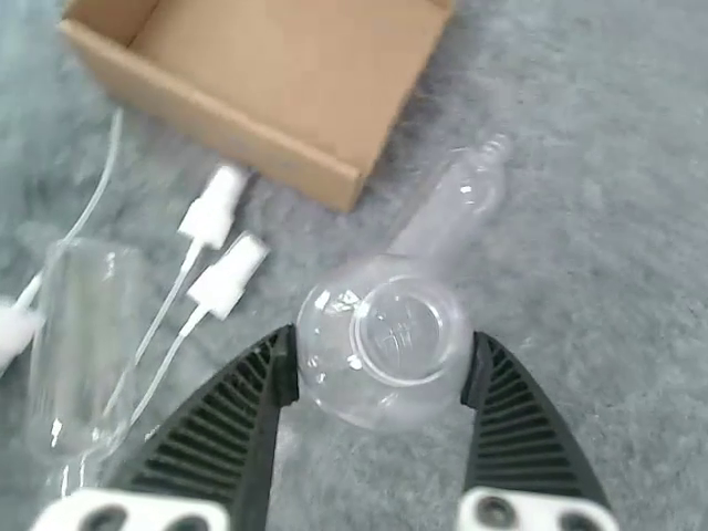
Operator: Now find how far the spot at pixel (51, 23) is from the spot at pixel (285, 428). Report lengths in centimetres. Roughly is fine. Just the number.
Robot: 26
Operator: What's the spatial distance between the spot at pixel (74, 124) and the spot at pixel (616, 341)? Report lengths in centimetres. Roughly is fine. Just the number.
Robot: 33
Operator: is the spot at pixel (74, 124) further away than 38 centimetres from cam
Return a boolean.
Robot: false
